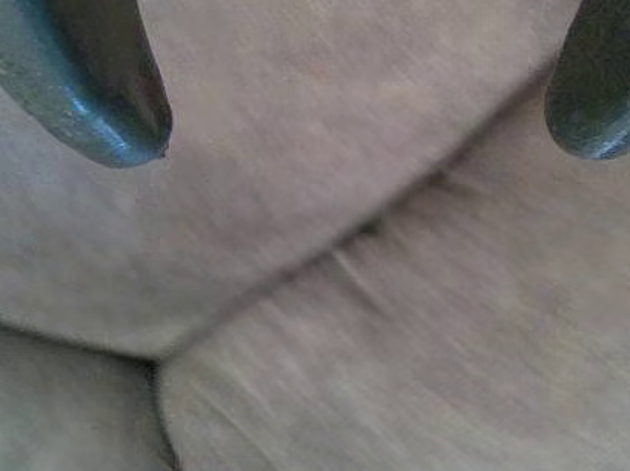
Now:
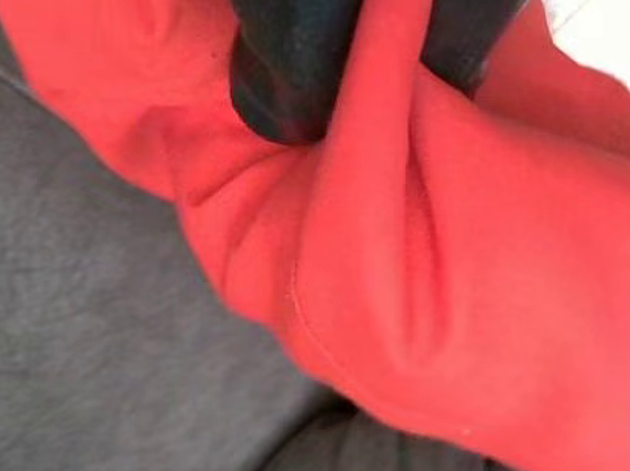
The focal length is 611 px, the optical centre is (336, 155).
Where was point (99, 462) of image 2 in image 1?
[431, 66]
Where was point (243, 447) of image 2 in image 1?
[529, 75]
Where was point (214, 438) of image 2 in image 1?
[510, 63]
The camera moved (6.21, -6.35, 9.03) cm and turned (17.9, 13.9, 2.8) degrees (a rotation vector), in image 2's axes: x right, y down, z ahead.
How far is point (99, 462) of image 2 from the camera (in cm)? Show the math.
Same point in image 1: (431, 66)
Lens distortion: small
With the camera's turn undone = (431, 66) rotated by (-17.9, -13.9, -2.8) degrees = (281, 258)
Shift in y = 258 - 462 = -204 px
Pixels from centre = 258 - 155 = 103 px
Depth = (focal length * move down - pixels from centre * move ahead) / shift = (611 * (-6.35) - 103 * 9.03) / (-204) = (-3879.85 - 930.09) / (-204) = -4809.94 / (-204) = 23.6 cm
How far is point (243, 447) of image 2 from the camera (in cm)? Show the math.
Same point in image 1: (529, 75)
Lens distortion: small
With the camera's turn undone = (529, 75) rotated by (-17.9, -13.9, -2.8) degrees = (375, 262)
Shift in y = 262 - 447 = -185 px
Pixels from centre = 262 - 155 = 107 px
Depth = (focal length * move down - pixels from centre * move ahead) / shift = (611 * (-6.35) - 107 * 9.03) / (-185) = (-3879.85 - 966.21) / (-185) = -4846.06 / (-185) = 26.2 cm
